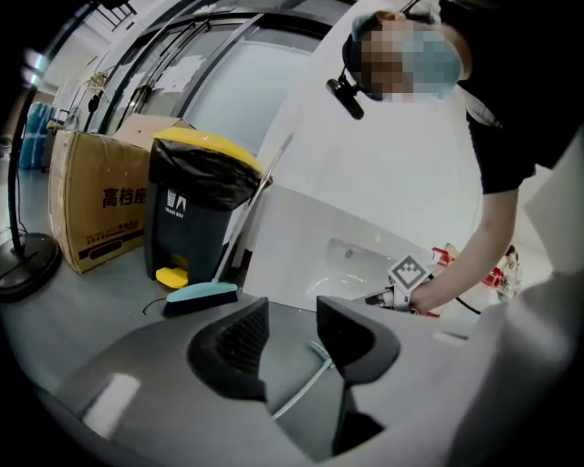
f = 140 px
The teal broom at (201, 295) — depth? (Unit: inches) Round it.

15 in from the camera.

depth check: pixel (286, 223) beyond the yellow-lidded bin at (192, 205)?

yes

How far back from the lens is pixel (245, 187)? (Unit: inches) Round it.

Depth: 16 in.

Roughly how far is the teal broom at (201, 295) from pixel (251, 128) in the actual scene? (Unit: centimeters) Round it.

116 cm or so.

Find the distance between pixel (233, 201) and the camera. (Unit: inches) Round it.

That's 15 in.

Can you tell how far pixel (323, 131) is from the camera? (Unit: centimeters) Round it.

The camera is 66 cm from pixel (323, 131).

